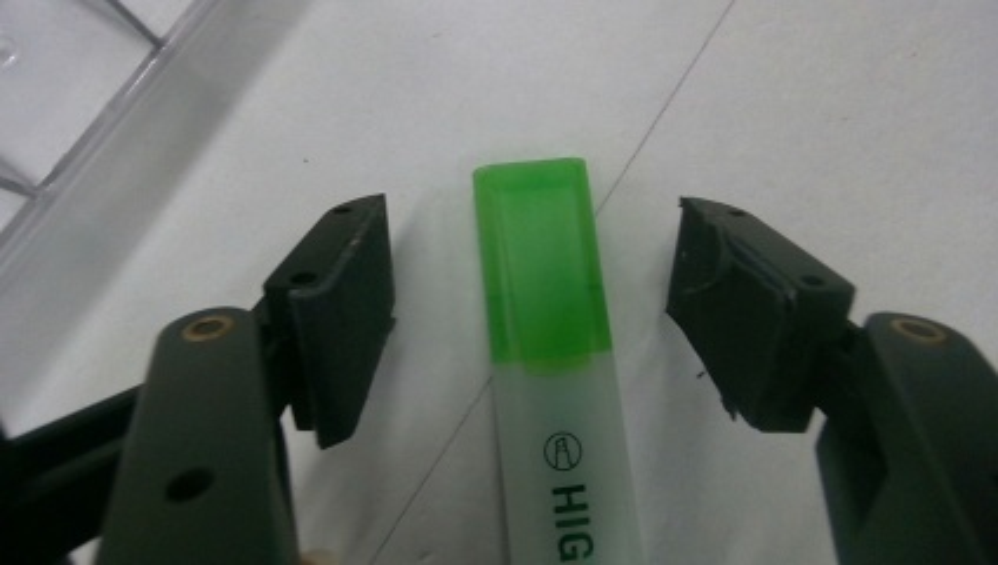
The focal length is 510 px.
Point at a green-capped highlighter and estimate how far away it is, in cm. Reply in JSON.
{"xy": [563, 446], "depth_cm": 9.5}
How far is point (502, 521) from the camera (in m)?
0.106
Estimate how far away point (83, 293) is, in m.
0.110
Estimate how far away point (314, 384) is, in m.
0.074
